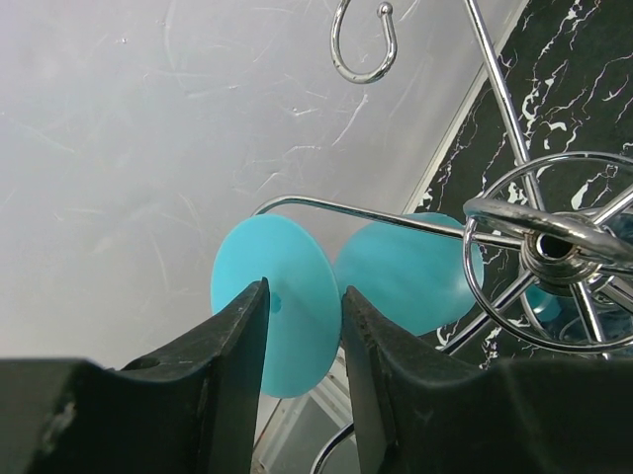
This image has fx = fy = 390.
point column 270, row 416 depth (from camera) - 59.3 cm
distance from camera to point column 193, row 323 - 38.2 cm
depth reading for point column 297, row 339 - 15.5 cm
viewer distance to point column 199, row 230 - 33.0 cm
